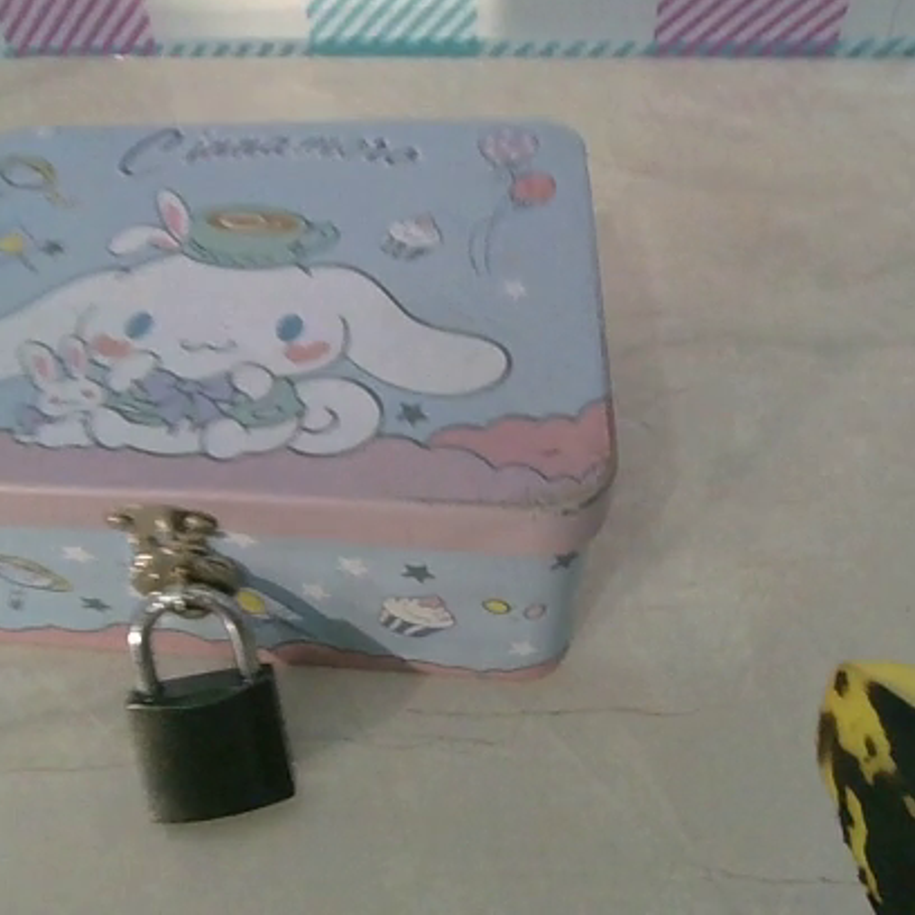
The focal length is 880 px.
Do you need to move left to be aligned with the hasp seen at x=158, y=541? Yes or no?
yes
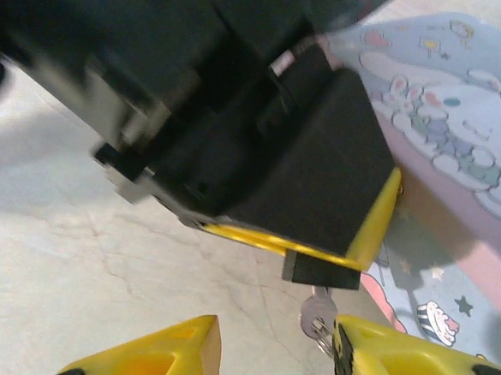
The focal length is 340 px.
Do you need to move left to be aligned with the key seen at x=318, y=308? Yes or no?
no
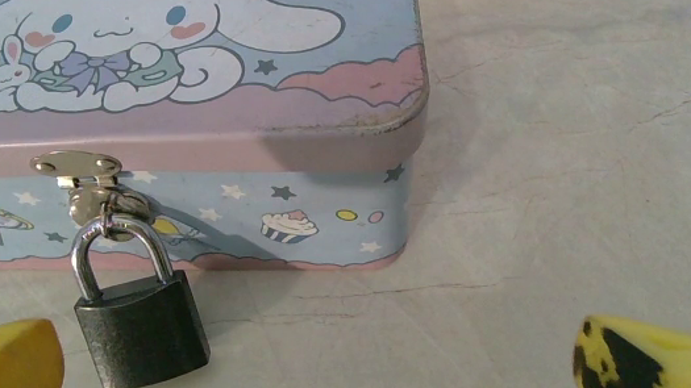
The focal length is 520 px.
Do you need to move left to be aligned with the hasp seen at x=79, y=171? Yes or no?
yes
